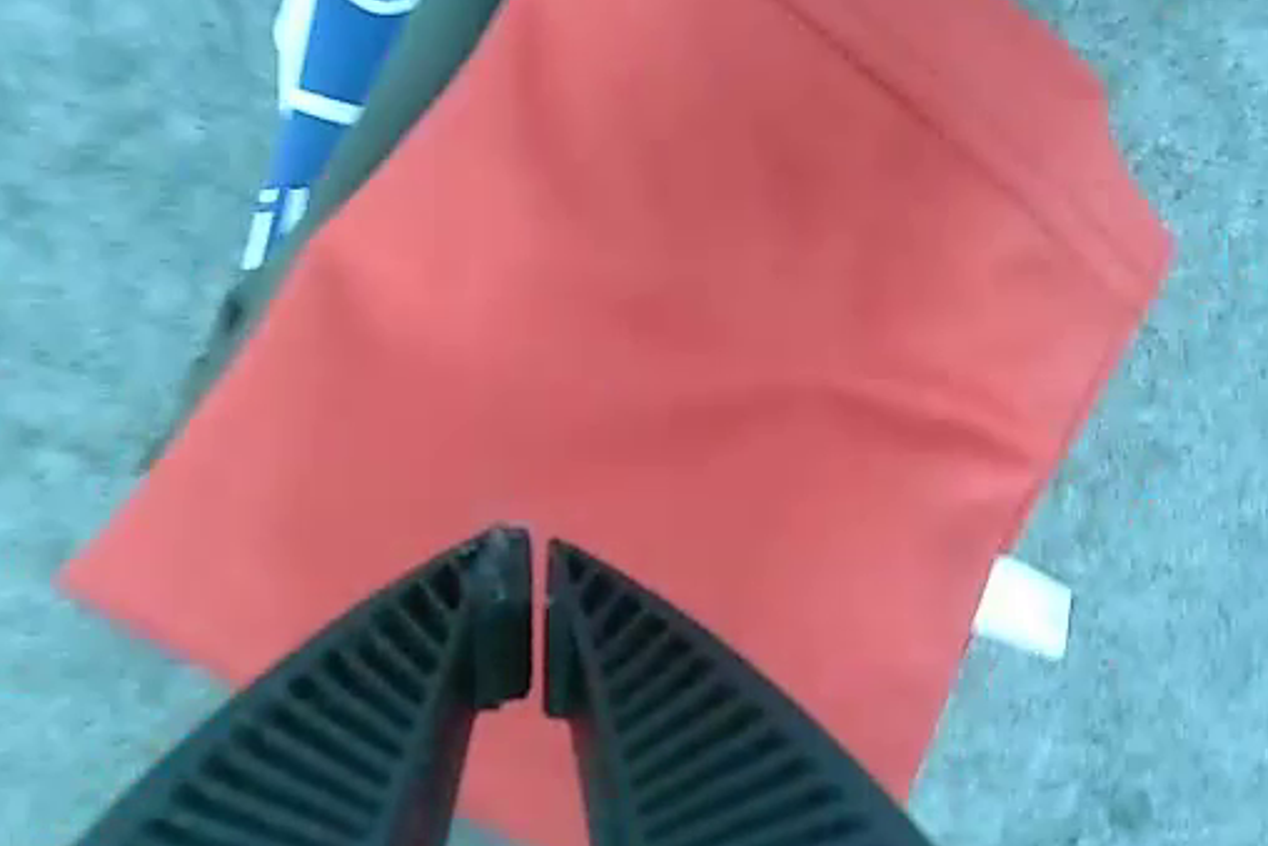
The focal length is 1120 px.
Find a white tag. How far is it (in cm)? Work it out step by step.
Position in the image: (1024, 610)
Edges: (1016, 645), (1041, 572)
Size in the image = sqrt((1041 - 1016)^2 + (645 - 572)^2) = 77 px
Actual size: about 2.1 cm
Distance from the camera = focal length * actual size / size in the image = 1120 * 2.1 / 77 = 30.5 cm
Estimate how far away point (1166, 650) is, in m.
0.31
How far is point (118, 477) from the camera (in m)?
0.27
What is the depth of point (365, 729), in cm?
9.9
